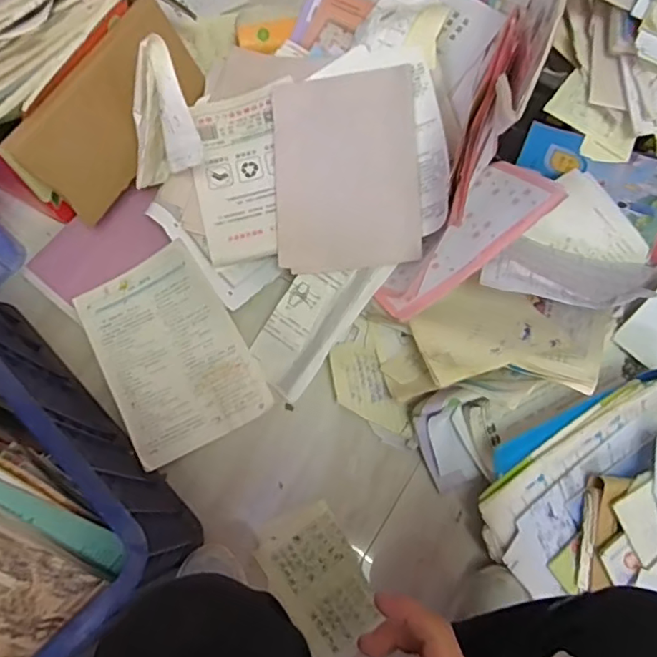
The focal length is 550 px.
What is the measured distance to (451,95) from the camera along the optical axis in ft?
2.611

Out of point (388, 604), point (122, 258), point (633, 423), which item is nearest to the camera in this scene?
point (388, 604)

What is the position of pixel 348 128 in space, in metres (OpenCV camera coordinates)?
(0.030, -0.291, 0.805)

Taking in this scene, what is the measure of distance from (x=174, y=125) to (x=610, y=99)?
1.778 ft

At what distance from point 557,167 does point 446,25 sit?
0.261m

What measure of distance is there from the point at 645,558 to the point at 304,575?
42.9 cm

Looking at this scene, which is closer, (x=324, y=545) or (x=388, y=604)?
(x=388, y=604)

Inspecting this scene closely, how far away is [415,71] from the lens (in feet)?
2.534

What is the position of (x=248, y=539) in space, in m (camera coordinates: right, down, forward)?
(-0.108, 0.286, 0.753)

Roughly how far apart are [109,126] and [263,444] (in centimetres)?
49.1

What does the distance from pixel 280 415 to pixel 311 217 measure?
0.295m

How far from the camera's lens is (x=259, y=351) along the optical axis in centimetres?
81.8

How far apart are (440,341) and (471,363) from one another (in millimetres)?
50

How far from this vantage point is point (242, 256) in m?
0.824

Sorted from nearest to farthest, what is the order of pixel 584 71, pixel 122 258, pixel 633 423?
pixel 584 71 < pixel 633 423 < pixel 122 258

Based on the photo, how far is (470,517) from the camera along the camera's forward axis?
75.9cm

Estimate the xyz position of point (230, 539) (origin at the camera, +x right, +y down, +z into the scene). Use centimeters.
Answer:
(-13.3, 28.6, 75.2)

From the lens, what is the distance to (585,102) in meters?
0.661

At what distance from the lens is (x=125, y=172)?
0.798 meters

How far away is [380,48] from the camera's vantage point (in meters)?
0.784

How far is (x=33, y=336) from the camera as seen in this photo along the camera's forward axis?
82.3 cm

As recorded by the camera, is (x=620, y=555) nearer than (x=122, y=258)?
Yes

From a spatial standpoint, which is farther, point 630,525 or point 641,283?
point 641,283
